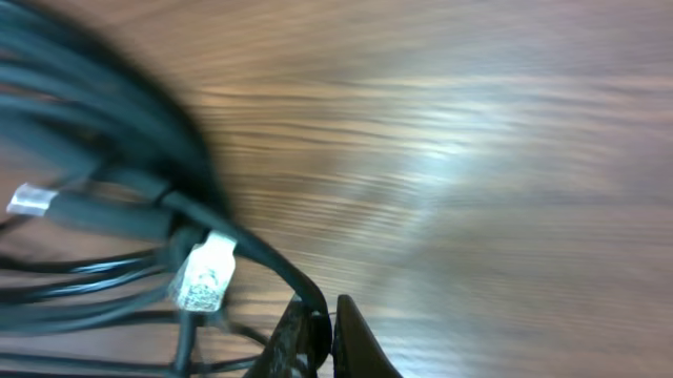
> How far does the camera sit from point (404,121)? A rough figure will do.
About 240 mm
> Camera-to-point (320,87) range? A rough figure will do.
About 260 mm
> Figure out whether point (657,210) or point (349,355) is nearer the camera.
Point (349,355)
